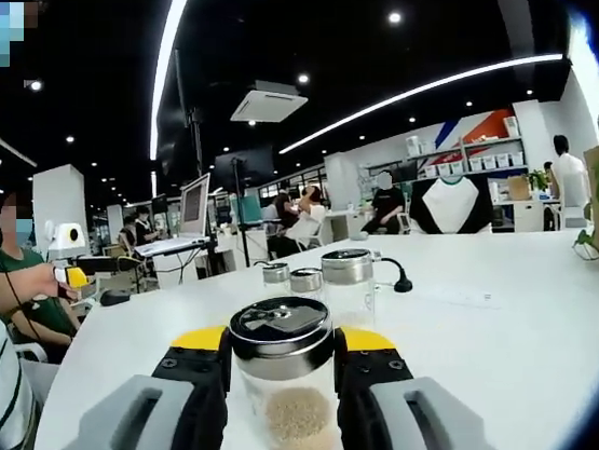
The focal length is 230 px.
far object the surface at (303, 236) vs the surface at (388, 78) = The surface at (388, 78)
the surface at (302, 417)/the surface at (198, 48) closer to camera = The surface at (302, 417)
nearest pick (the surface at (268, 114), the surface at (234, 163)) = The surface at (234, 163)
Euclidean distance the surface at (315, 70) to the surface at (268, 114) = 1.05 metres
camera-to-surface at (315, 70) distance = 2.69 metres
the surface at (198, 48) → the surface at (388, 78) length = 2.87 metres
